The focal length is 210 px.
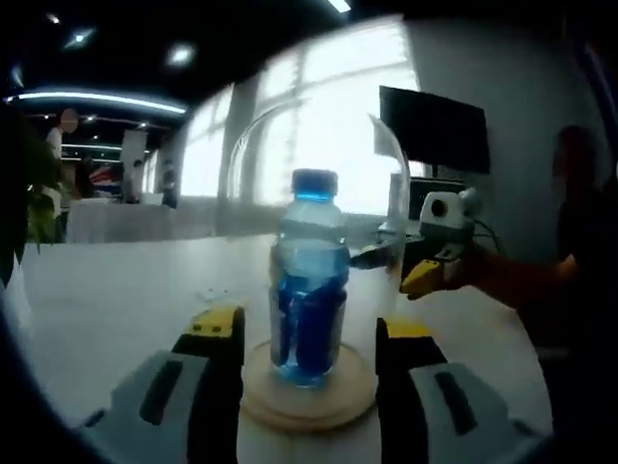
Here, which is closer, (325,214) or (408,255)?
(325,214)

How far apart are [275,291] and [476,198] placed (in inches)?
11.17

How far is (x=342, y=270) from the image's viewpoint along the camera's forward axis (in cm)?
16.8

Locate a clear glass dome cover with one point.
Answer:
[253,180]

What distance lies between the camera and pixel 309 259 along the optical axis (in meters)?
0.157

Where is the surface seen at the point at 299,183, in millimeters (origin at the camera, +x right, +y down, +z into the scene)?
(-8, -38, 164)

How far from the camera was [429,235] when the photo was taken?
0.267 m

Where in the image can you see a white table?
[111,310]

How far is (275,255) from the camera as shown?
16.7 cm

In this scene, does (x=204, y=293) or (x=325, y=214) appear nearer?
(x=325, y=214)

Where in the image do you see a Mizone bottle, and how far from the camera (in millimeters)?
[309,285], 158 millimeters

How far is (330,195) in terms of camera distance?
169mm

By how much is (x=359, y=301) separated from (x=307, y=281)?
0.352 meters

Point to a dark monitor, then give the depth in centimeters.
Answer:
[435,130], 83.7 centimeters

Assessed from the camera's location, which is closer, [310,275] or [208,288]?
[310,275]

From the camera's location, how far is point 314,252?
0.157 m

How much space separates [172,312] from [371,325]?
1.248 feet

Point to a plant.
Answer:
[22, 190]

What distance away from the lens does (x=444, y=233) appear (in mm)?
245

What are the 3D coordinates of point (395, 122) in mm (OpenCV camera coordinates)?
(423, -533, 873)

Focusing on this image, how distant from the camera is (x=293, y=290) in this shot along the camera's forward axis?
0.526ft

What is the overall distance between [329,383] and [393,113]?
1.091 meters
